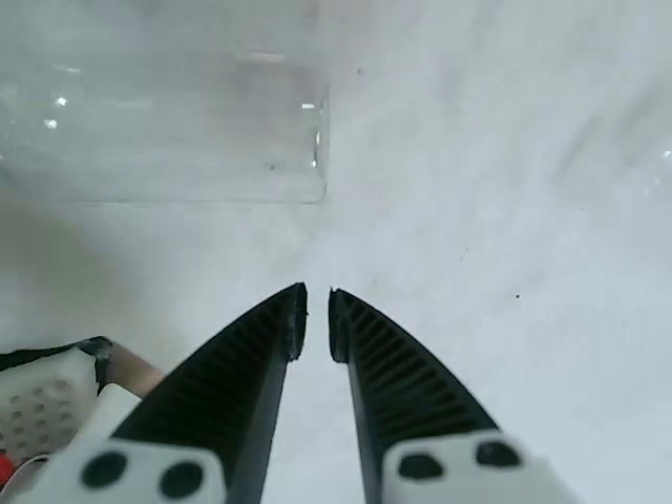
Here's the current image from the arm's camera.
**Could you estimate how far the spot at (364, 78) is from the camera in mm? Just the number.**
170

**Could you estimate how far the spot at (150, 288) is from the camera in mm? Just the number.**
204

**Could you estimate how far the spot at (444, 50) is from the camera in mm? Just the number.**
167

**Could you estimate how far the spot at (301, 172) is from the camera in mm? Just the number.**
184

